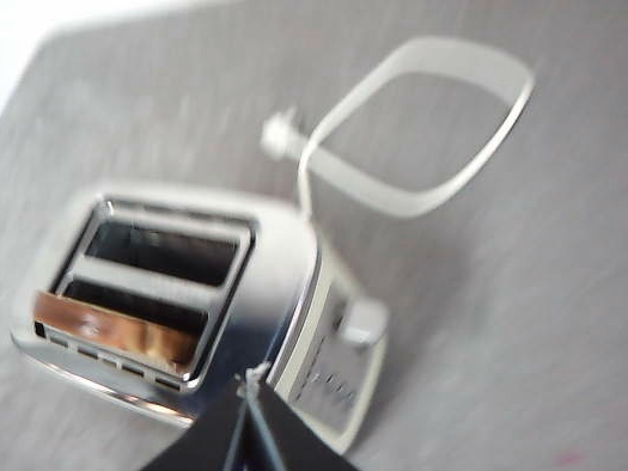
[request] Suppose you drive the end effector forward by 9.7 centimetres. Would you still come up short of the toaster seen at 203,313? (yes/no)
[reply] Yes.
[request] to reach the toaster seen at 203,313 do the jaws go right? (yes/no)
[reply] No.
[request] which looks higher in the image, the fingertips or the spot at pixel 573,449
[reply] The fingertips.
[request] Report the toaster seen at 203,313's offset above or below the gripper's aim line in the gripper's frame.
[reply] Down by 6.9 centimetres.
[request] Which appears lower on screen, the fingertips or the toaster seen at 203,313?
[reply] The fingertips.
